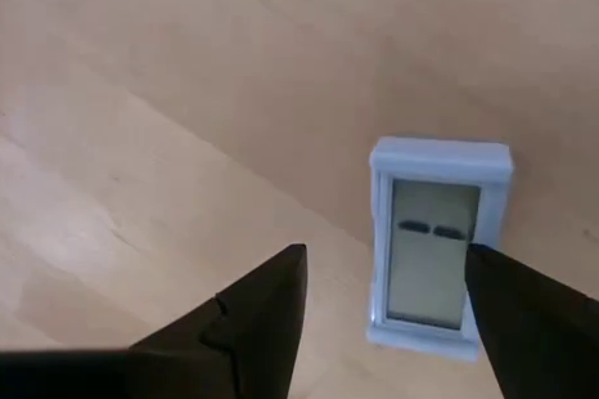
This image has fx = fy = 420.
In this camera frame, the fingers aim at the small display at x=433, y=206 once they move up.
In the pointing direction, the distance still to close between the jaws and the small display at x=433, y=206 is 0.7 centimetres.
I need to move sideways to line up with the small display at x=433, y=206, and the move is 1.1 centimetres to the right.
